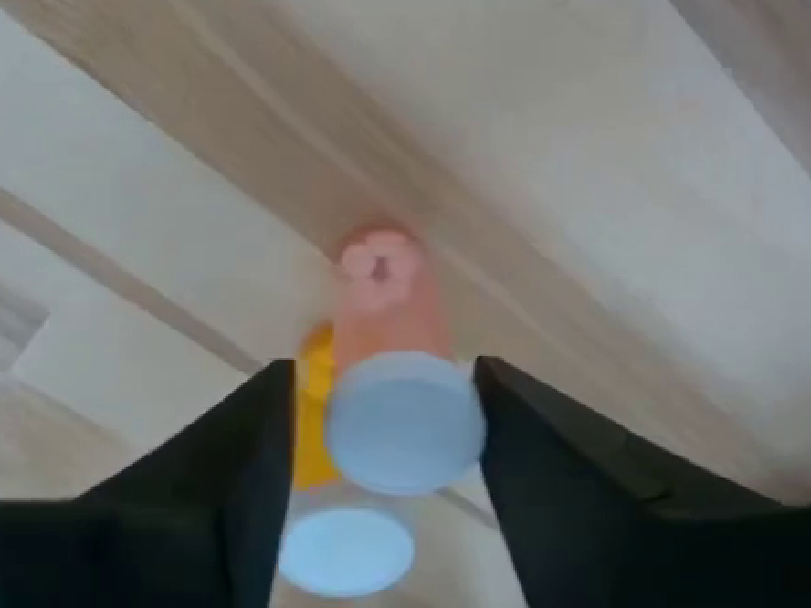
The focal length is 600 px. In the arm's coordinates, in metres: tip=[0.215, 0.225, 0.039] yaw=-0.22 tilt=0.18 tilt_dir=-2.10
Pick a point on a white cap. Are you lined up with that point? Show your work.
White cap: at (406, 419)
Spot straight below the gripper: (388, 384)
Error right in the image ≈ 0.002 m
Error up in the image ≈ 0.004 m
Image right, in the arm's axes = (cos(yaw), sin(yaw)) = (cos(-0.22), sin(-0.22)) = (0.976, -0.218)
Image up, in the arm's axes = (-sin(yaw), cos(yaw)) = (0.218, 0.976)
Move = error right × image right + error up × image up = 0.002 × (0.976, -0.218) + 0.004 × (0.218, 0.976) = (0.003, 0.003) m
New position = tip + move = (0.215, 0.225) + (0.003, 0.003) = (0.218, 0.228) m
Length of the move = √(0.003² + 0.003²) = 0.004 m
Lined up (within 0.02 m)? 0.004 < 0.02, so yes
